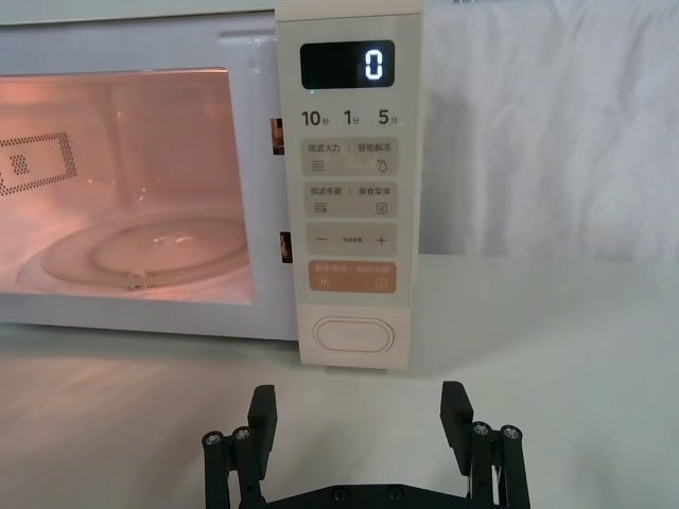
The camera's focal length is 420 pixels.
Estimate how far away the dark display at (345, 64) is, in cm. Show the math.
Physical size ≈ 5.2 cm
Opposite edges: (301, 66), (394, 63)
Apparent size = √((394 − 301)² + (66 − 63)²) = 93 px
Distance = focal length × physical size ÷ apparent size = 420 × 5.2 ÷ 93 = 23.5 cm
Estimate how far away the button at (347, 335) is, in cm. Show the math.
Physical size ≈ 5.7 cm
Opposite edges: (313, 335), (393, 335)
Apparent size = 393 − 313 = 80 px
Distance = focal length × physical size ÷ apparent size = 420 × 5.7 ÷ 80 = 29.9 cm
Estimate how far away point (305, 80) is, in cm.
23.7
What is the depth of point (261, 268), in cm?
28.9
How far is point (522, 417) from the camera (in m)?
0.280
